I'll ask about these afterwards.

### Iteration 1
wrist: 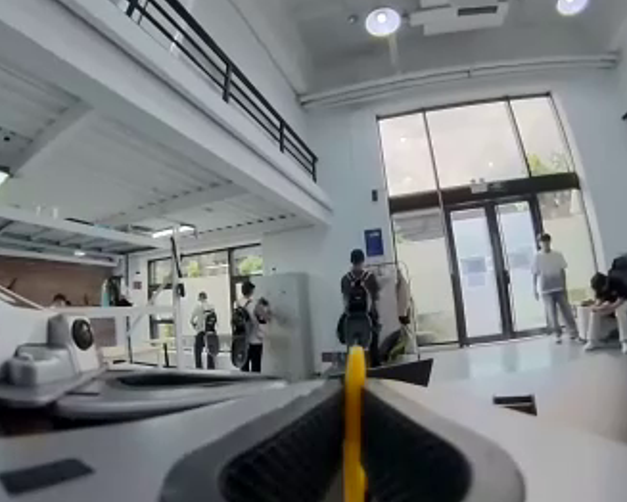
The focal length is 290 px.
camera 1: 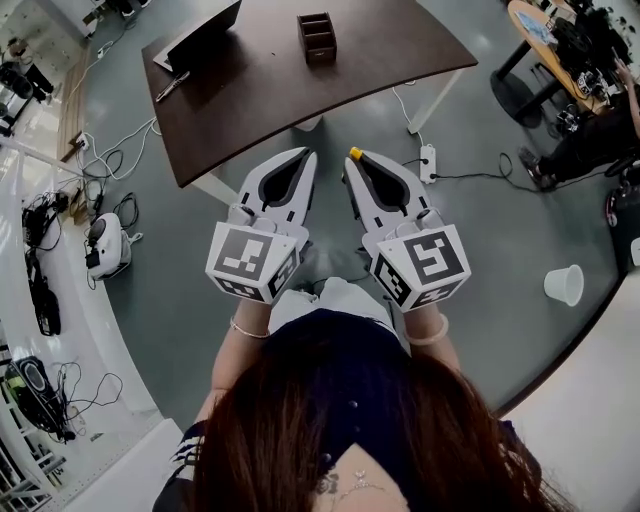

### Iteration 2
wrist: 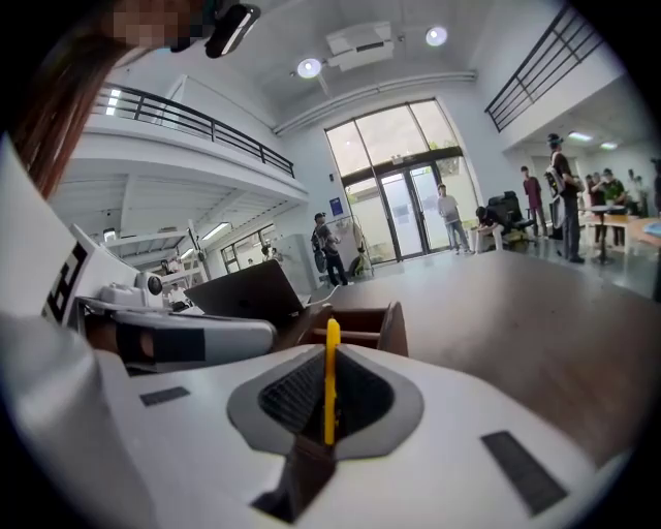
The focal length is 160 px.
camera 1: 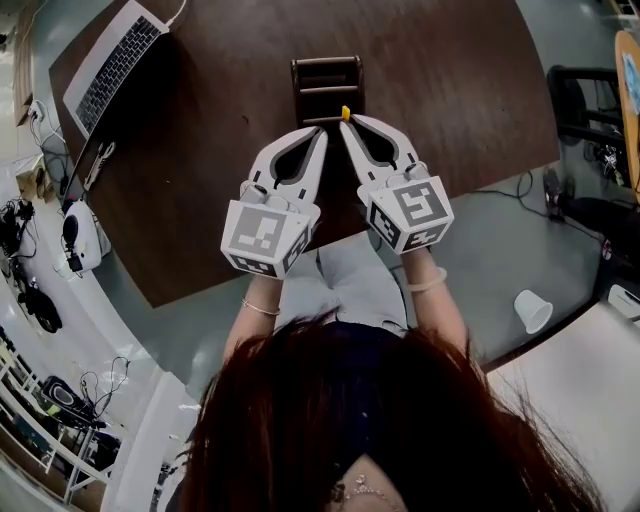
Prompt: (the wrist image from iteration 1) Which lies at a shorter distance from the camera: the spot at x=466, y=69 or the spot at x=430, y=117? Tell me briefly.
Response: The spot at x=466, y=69, by the look of it.

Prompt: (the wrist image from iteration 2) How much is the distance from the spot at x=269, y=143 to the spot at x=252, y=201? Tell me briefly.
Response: roughly 1.74 m

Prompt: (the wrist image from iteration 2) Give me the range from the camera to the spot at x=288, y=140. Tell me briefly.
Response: 3.87 m, roughly.

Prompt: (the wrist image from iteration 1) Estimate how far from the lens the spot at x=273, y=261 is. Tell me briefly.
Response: Roughly 5.18 m.

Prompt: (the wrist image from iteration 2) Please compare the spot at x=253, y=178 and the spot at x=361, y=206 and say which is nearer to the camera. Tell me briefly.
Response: The spot at x=253, y=178, it seems.

